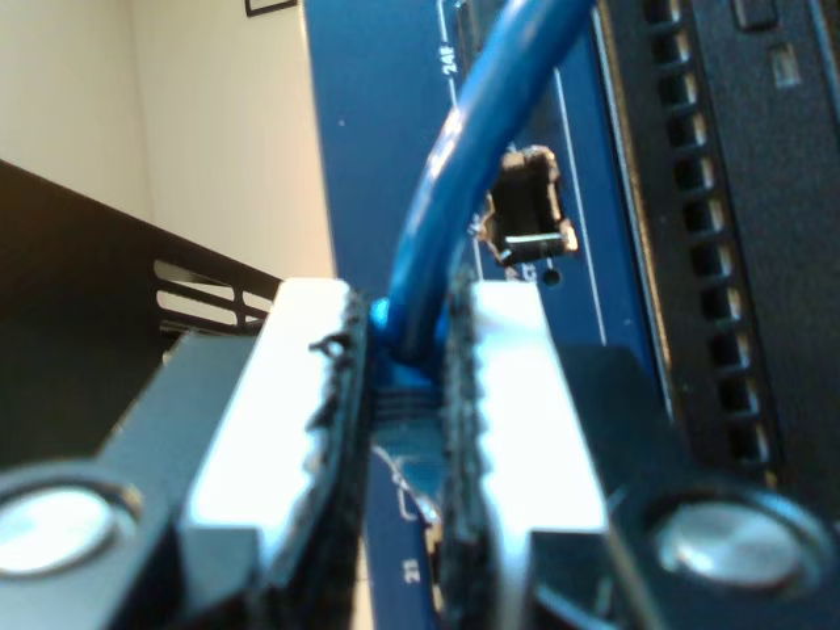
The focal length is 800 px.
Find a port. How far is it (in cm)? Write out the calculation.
Pixel: (526, 229)
Edges: (485, 215), (557, 197)
Apparent span = √((557 − 485)² + (215 − 197)²) = 74 px
Actual span ≈ 1.1 cm
Depth = focal length × actual span / apparent span = 800 × 1.1 / 74 = 11.9 cm
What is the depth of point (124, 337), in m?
0.34
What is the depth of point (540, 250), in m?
0.11
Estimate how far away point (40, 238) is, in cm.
29.6
